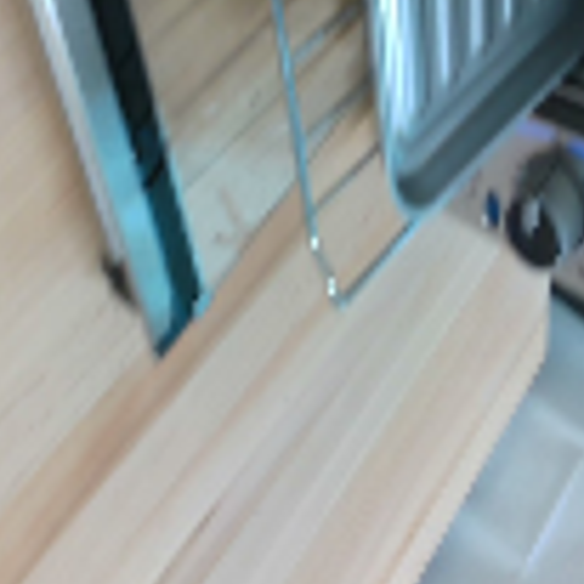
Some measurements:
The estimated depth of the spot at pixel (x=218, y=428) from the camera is 0.399 m.
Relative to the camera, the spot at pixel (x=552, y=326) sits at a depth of 0.885 m.
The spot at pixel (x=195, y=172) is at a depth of 0.334 m.
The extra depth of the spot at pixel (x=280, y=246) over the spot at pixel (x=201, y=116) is 0.068 m.
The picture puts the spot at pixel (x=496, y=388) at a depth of 0.679 m.
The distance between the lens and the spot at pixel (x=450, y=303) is 0.562 m.
